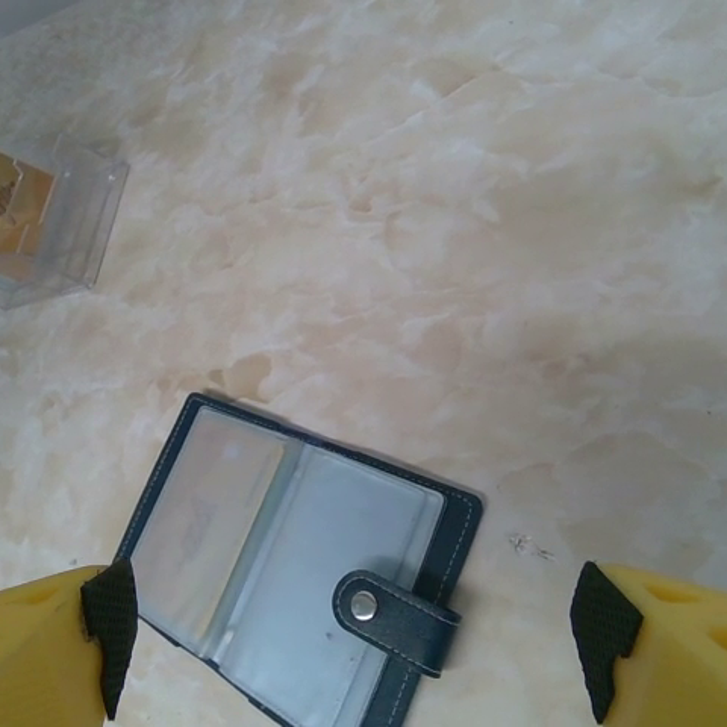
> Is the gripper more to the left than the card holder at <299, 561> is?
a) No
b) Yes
a
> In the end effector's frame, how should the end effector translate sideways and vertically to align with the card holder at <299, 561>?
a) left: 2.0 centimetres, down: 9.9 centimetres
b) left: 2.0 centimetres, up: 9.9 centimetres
a
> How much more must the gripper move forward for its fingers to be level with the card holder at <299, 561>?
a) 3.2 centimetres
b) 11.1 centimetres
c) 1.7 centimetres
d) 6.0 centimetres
b
